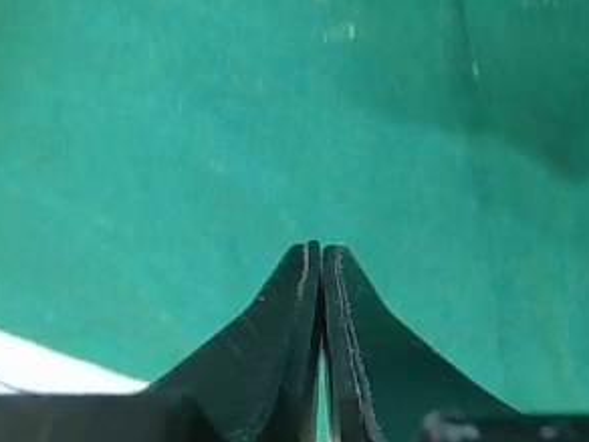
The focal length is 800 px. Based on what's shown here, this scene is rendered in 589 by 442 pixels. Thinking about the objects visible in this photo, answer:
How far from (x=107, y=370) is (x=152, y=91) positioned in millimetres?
221

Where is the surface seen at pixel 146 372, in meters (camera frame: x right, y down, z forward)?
(-0.066, 0.067, 0.363)

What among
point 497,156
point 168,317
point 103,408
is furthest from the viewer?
point 168,317

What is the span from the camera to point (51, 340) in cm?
39.3

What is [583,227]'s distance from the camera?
162mm

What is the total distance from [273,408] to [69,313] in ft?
0.959

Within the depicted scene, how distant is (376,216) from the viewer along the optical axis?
0.632 ft

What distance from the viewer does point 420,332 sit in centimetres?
22.4

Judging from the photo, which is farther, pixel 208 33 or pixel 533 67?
pixel 208 33

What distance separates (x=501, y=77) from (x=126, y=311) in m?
0.214

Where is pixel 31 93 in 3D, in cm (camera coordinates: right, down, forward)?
(-7.4, -3.6, 22.4)

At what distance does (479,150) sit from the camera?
6.25 inches

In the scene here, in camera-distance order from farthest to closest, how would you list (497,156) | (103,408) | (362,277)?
(497,156)
(362,277)
(103,408)

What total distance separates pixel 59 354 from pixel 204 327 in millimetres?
153

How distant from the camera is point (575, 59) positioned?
0.431 feet

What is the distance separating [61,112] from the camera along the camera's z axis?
0.225 meters

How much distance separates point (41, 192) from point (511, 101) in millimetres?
179

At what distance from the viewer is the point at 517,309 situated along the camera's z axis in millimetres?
195

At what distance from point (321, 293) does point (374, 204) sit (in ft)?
0.239

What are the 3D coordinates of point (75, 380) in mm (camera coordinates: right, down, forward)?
(-118, 86, 440)

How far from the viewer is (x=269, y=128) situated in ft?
0.610

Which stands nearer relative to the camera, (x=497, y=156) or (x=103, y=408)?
(x=103, y=408)
